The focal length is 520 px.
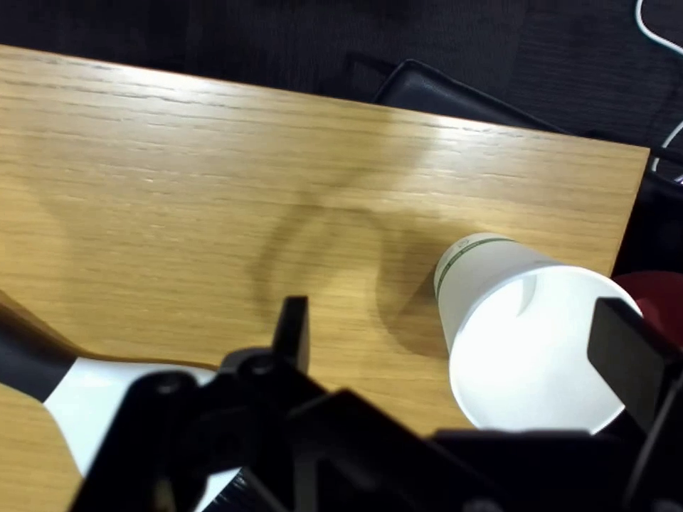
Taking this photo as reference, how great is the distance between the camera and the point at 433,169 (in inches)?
12.04

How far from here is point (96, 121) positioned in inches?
11.54

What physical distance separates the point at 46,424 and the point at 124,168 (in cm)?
18.5

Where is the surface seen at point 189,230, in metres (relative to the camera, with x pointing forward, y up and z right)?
(0.312, 0.015, -0.090)

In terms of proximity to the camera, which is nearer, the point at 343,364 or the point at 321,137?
the point at 321,137

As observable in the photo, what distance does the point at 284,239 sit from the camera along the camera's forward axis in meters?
0.315

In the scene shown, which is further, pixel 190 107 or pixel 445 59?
pixel 445 59

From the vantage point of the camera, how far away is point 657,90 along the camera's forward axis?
105.1cm

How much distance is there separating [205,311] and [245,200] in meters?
0.076

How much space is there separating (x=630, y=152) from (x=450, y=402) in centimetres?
19.4

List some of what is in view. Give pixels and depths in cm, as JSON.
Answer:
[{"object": "cup", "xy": [536, 355], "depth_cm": 25.1}]

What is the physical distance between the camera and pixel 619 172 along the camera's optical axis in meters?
0.310

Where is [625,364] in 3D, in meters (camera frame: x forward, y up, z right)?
(0.138, -0.029, 0.076)

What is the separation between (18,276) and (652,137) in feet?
3.826

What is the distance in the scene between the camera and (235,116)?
0.295 metres

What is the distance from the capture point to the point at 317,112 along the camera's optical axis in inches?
11.65

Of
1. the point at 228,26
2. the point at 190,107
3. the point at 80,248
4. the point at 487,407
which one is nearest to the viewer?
the point at 487,407

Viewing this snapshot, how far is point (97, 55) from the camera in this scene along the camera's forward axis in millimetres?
1000
